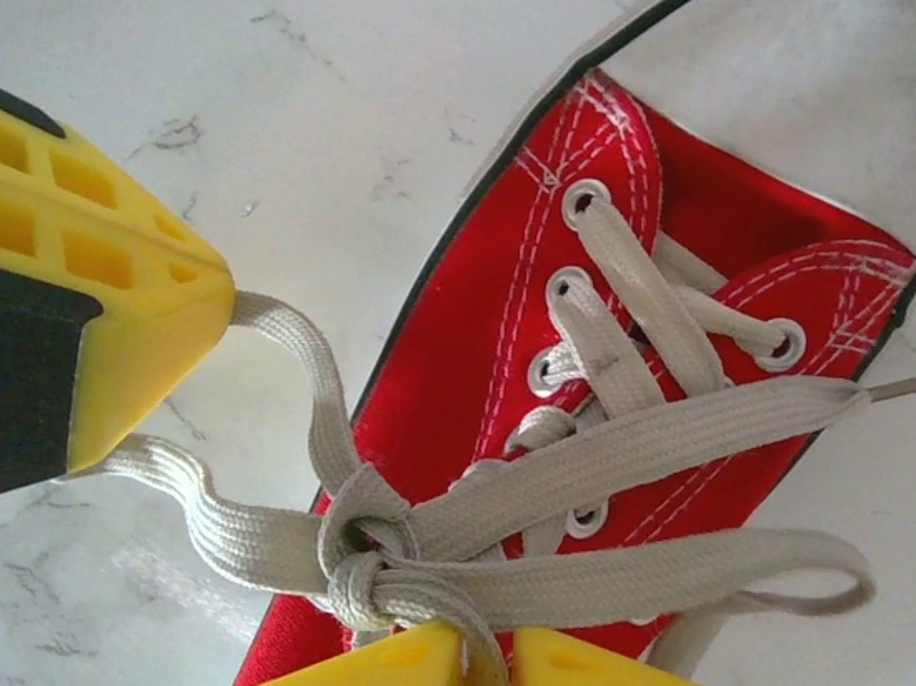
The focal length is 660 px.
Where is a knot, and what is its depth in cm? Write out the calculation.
Location: (350, 586)
Endpoints: (351, 553), (364, 630)
Apparent size = √((364 - 351)² + (630 - 553)²) = 78 px
Real size ≈ 1.1 cm
Depth = focal length · real size / apparent size = 660 · 1.1 / 78 = 9.3 cm
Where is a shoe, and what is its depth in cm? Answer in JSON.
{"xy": [655, 298], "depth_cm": 11.5}
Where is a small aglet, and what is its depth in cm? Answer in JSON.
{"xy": [906, 387], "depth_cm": 15.3}
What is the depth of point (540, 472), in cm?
10.3
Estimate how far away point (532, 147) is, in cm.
12.8
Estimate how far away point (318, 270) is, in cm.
16.6
